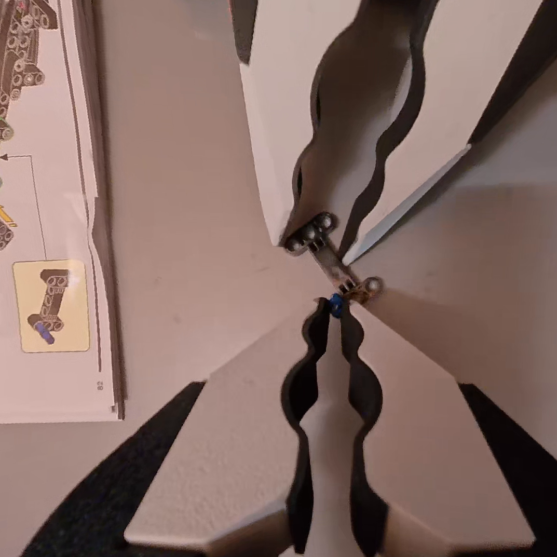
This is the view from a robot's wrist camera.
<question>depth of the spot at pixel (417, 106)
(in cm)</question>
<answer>13</answer>
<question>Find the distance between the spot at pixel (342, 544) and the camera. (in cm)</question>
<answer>17</answer>
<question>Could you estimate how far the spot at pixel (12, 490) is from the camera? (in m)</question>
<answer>0.19</answer>
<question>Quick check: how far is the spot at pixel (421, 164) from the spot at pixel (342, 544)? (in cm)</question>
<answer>16</answer>
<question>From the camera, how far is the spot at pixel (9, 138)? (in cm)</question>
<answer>20</answer>
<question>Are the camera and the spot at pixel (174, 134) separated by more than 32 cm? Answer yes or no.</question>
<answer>no</answer>
